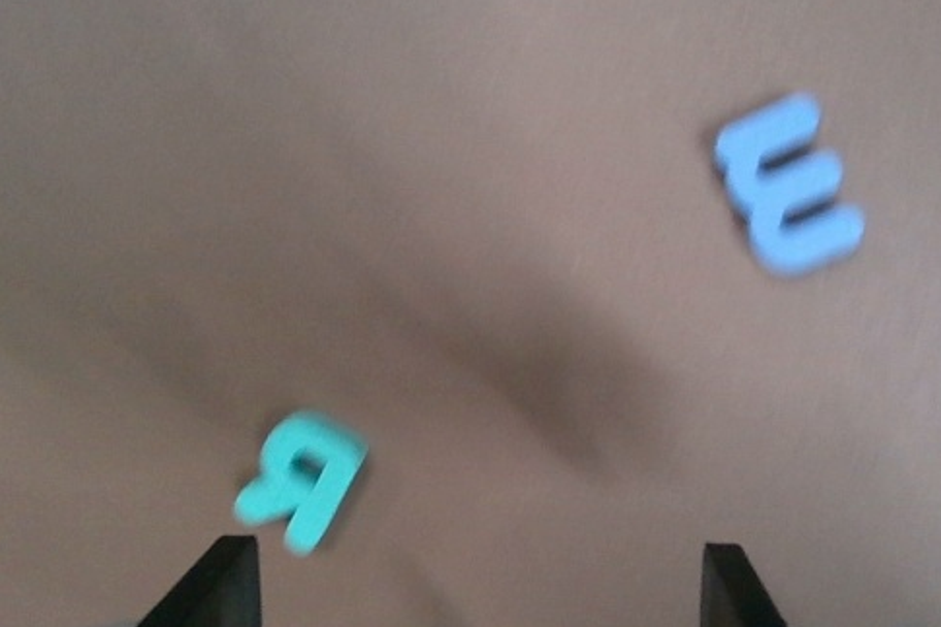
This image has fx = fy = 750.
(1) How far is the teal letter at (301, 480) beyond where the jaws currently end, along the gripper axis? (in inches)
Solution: 1.5 in
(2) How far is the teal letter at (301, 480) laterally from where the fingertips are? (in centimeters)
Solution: left 5.1 cm
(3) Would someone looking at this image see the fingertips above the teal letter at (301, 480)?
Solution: no
